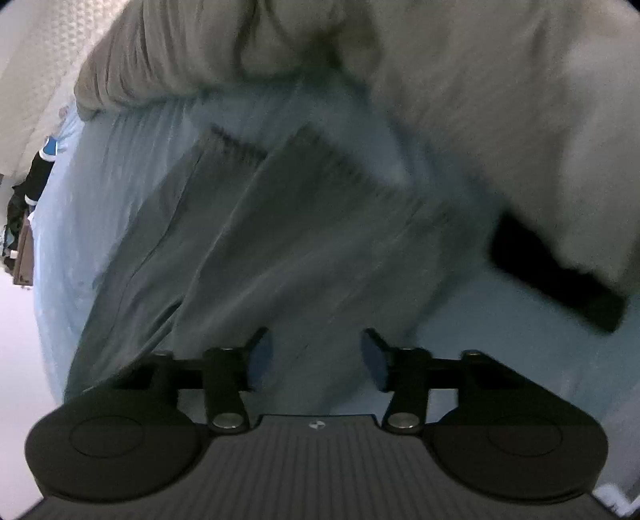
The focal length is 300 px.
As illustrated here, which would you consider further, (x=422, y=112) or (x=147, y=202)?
(x=147, y=202)

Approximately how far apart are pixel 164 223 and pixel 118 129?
0.387 meters

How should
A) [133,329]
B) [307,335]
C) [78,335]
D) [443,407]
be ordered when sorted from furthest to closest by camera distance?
[78,335] → [133,329] → [307,335] → [443,407]

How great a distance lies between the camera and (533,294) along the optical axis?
0.203 metres

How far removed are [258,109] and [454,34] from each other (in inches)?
10.94

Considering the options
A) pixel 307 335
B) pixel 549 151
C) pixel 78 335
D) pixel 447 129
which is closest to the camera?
pixel 549 151

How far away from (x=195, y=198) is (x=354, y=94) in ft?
0.751

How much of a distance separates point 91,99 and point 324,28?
1.786ft

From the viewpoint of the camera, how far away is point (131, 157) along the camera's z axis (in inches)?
17.93

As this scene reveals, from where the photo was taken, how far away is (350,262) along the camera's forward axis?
0.253 m

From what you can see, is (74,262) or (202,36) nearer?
(202,36)

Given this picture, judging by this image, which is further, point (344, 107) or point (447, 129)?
point (344, 107)

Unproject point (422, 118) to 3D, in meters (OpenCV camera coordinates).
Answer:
(0.072, -0.109, 0.190)

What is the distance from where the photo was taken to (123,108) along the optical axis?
43.4 cm

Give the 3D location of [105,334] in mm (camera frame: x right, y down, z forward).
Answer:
(-368, 113, 402)

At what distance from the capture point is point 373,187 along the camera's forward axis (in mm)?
262

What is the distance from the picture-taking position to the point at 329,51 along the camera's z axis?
9.51 inches

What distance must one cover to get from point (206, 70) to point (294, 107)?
0.373ft

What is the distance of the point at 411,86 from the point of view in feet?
0.550

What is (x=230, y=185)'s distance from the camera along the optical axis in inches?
13.04

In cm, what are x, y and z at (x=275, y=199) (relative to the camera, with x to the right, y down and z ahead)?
(-4.5, -6.5, 27.9)

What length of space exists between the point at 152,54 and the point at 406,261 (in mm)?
394

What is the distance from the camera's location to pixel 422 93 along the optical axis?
164mm
